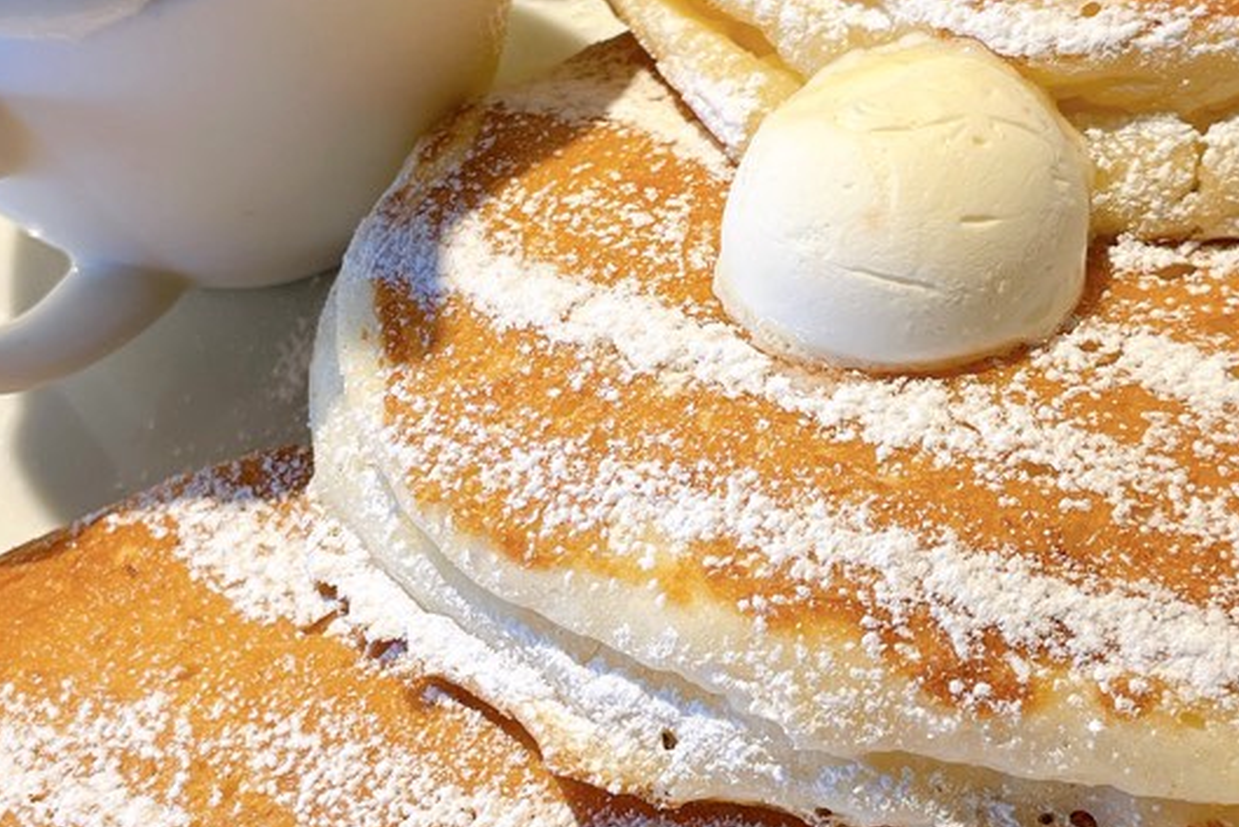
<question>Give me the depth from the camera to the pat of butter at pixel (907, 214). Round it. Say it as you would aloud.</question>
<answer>Twenty-six centimetres.</answer>
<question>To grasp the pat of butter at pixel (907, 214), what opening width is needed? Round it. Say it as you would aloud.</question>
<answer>Three centimetres.</answer>
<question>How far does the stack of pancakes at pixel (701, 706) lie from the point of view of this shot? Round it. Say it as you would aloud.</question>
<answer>Twenty-six centimetres.</answer>
